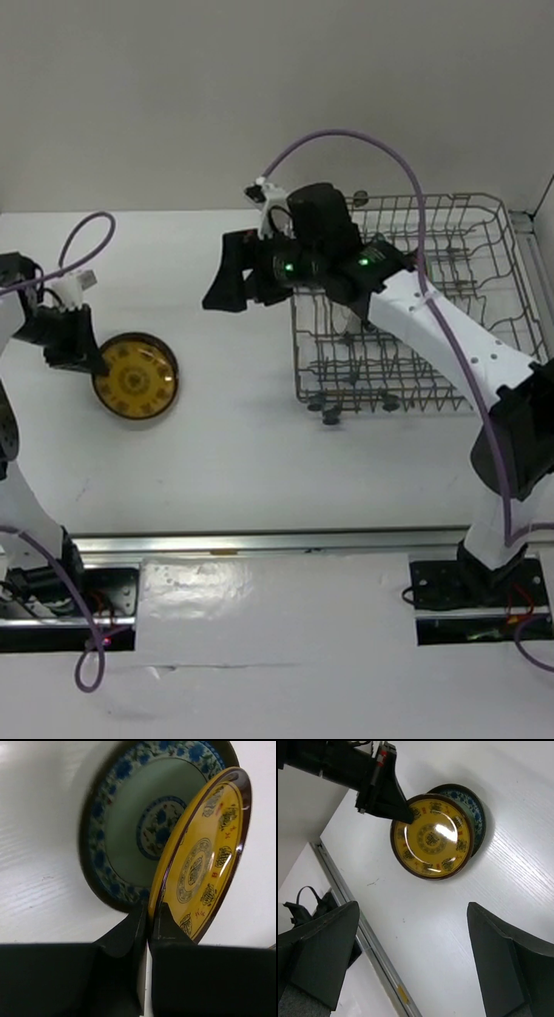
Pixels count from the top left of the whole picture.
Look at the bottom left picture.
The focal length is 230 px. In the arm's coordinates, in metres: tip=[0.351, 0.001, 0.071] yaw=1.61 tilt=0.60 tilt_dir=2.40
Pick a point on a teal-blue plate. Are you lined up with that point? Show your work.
Teal-blue plate: pixel (132, 816)
Where the gripper would land if lowered vertically: (126, 874)
Gap right in the picture: about 0.007 m
Gap up in the picture: about 0.048 m
Picture right, in the arm's axes = (cos(yaw), sin(yaw)) = (cos(1.61), sin(1.61)) = (-0.039, 0.999)
Picture up, in the arm's axes = (-sin(yaw), cos(yaw)) = (-0.999, -0.039)
Move = gap right * picture right + gap up * picture up = 0.007 * (-0.039, 0.999) + 0.048 * (-0.999, -0.039) = (-0.048, 0.005) m
Target = tip + move = (0.351, 0.001) + (-0.048, 0.005) = (0.303, 0.006) m
Length of the move = sqrt((-0.048)^2 + 0.005^2) = 0.048 m
Lined up (within 0.02 m)? 0.048 >= 0.02, so no
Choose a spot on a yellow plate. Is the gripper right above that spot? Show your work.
Yellow plate: pixel (204, 856)
Where the gripper would land if lowered vertically: (126, 874)
Gap right in the picture: about 0.064 m
Gap up in the picture: about 0.013 m
Picture right, in the arm's axes = (cos(yaw), sin(yaw)) = (cos(1.61), sin(1.61)) = (-0.039, 0.999)
Picture up, in the arm's axes = (-sin(yaw), cos(yaw)) = (-0.999, -0.039)
Move = gap right * picture right + gap up * picture up = 0.064 * (-0.039, 0.999) + 0.013 * (-0.999, -0.039) = (-0.015, 0.063) m
Target = tip + move = (0.351, 0.001) + (-0.015, 0.063) = (0.336, 0.064) m
Length of the move = sqrt((-0.015)^2 + 0.063^2) = 0.065 m
Lined up (within 0.02 m)? 0.065 >= 0.02, so no
